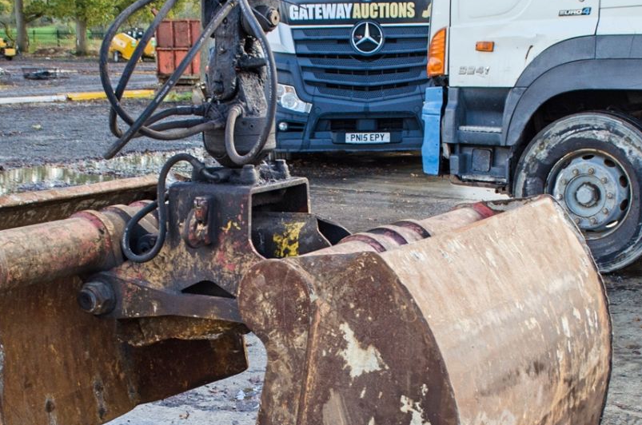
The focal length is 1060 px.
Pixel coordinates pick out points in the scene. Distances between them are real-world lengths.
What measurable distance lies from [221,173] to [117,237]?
1.19 ft

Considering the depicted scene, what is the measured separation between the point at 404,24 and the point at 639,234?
4.76 meters

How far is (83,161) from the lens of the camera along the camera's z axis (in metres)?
13.2

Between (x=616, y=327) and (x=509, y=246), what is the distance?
11.3 feet

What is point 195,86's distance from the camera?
191 inches

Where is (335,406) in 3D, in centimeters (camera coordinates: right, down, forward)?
(3, 42, 229)

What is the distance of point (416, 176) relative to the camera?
11976 millimetres

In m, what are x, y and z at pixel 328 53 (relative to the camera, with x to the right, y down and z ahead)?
(0.07, -1.64, 11.25)

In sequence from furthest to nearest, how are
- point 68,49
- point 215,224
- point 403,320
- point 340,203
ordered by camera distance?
point 68,49, point 340,203, point 215,224, point 403,320

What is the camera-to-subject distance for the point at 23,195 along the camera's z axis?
330 centimetres

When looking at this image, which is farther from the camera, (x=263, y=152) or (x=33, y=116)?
(x=33, y=116)

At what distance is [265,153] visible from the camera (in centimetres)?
310

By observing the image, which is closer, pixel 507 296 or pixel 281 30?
pixel 507 296

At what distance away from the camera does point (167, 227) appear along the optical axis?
120 inches

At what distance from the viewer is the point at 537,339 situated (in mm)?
2592

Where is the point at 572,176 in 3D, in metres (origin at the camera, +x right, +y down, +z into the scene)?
(1.70, -0.23, 7.23)

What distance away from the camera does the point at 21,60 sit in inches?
1890

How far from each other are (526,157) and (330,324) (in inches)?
210

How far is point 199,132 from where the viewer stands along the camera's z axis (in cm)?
319

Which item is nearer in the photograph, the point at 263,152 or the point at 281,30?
the point at 263,152

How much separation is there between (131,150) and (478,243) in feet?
44.5

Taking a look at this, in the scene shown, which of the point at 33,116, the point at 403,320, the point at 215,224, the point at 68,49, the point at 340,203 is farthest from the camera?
the point at 68,49

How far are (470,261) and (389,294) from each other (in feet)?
1.17
